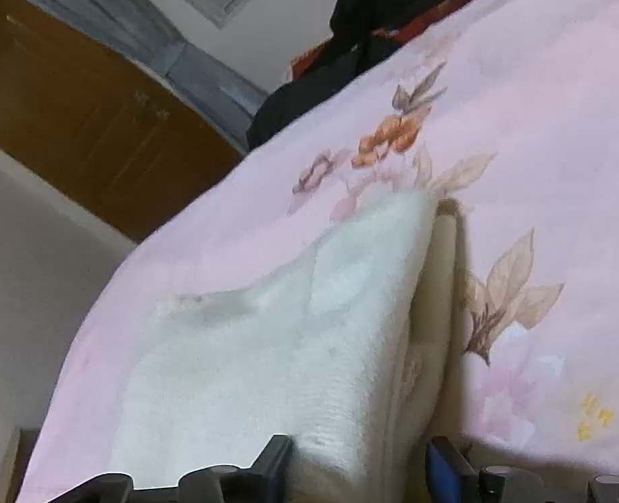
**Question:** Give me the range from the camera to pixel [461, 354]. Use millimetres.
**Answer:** It's about 184 mm away.

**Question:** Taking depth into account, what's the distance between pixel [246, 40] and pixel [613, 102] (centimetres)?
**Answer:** About 185.9 cm, straight-line.

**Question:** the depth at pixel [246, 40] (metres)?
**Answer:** I'd say 1.848 m.

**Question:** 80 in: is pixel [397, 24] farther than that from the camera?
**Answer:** Nope

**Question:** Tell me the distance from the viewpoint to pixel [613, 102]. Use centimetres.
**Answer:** It's about 19.6 cm away.

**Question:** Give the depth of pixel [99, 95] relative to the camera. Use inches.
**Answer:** About 80.2 in.

